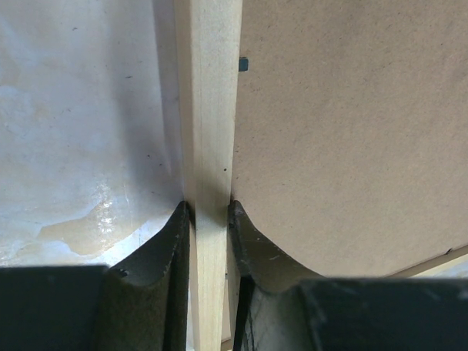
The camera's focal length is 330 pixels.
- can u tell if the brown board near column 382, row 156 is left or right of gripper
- right
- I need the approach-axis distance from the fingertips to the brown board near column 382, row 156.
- 1.3 inches
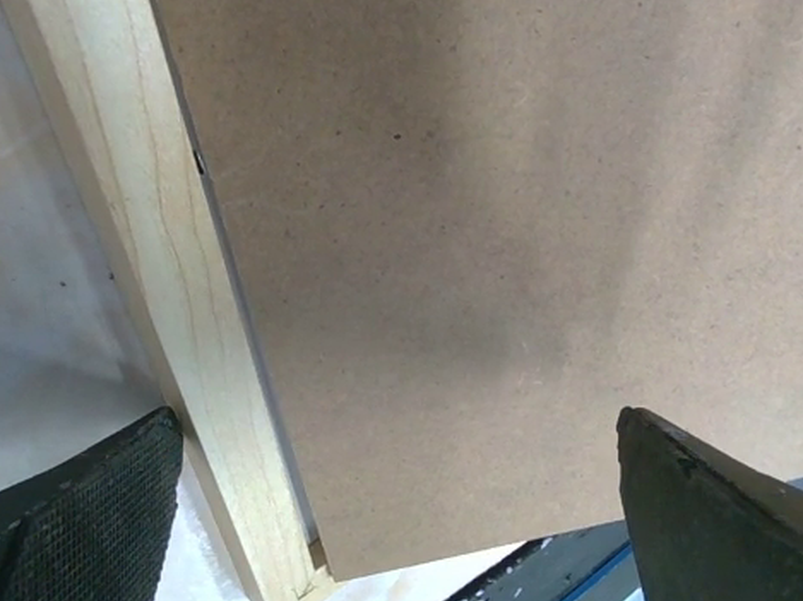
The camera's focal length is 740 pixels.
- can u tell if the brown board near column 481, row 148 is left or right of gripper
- right
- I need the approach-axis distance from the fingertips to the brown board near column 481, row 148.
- 1.7 inches
